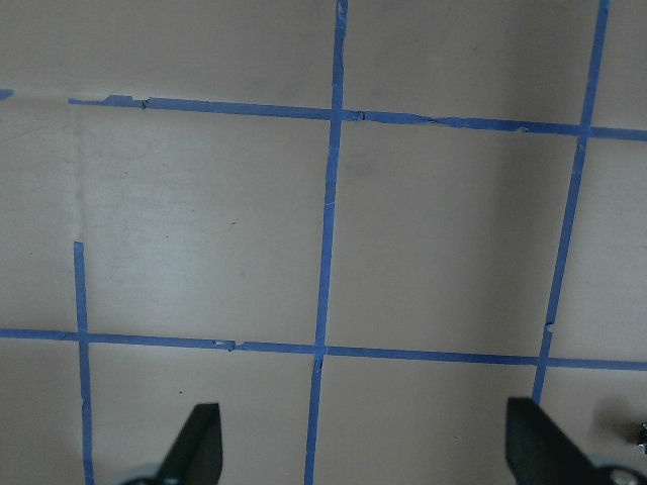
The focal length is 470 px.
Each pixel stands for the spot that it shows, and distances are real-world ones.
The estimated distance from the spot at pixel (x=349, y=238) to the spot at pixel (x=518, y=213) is 0.169 m.
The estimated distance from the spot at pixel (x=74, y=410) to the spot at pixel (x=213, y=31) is 0.419 m.
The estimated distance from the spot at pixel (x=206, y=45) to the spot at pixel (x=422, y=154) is 0.223 m.
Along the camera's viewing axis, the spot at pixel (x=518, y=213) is 0.464 m out.
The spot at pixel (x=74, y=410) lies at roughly 0.504 m from the camera.
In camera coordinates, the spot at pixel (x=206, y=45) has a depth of 0.425 m.
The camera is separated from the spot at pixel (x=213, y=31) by 0.423 m.
